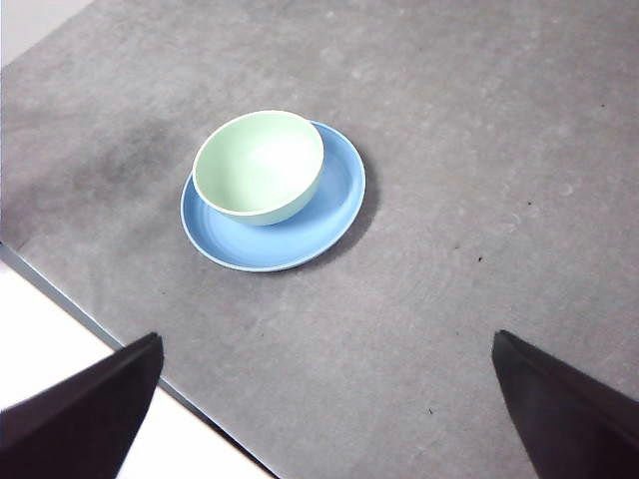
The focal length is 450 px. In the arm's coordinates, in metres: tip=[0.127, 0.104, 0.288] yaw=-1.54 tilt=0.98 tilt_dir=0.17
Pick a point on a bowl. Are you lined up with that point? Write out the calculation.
Bowl: at (258, 166)
Spot straight below the gripper: (395, 476)
Gap right in the image ≈ -0.125 m
Gap up in the image ≈ 0.301 m
Image right, in the arm's axes = (cos(yaw), sin(yaw)) = (cos(-1.54), sin(-1.54)) = (0.031, -1.000)
Image up, in the arm's axes = (-sin(yaw), cos(yaw)) = (1.000, 0.031)
Move = gap right × image right + gap up × image up = -0.125 × (0.031, -1.000) + 0.301 × (1.000, 0.031) = (0.297, 0.134) m
Goal = tip + move = (0.127, 0.104) + (0.297, 0.134) = (0.424, 0.238) m
Length of the move = √(0.297² + 0.134²) = 0.326 m
Lined up (within 0.02 m)? 0.326 ≥ 0.02, so no
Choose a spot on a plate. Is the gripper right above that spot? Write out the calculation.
Plate: at (319, 221)
Spot straight below the gripper: (395, 476)
Gap right in the image ≈ -0.058 m
Gap up in the image ≈ 0.231 m
Image right, in the arm's axes = (cos(yaw), sin(yaw)) = (cos(-1.54), sin(-1.54)) = (0.031, -1.000)
Image up, in the arm's axes = (-sin(yaw), cos(yaw)) = (1.000, 0.031)
Move = gap right × image right + gap up × image up = -0.058 × (0.031, -1.000) + 0.231 × (1.000, 0.031) = (0.229, 0.065) m
Goal = tip + move = (0.127, 0.104) + (0.229, 0.065) = (0.356, 0.169) m
Length of the move = √(0.229² + 0.065²) = 0.238 m
Lined up (within 0.02 m)? 0.238 ≥ 0.02, so no
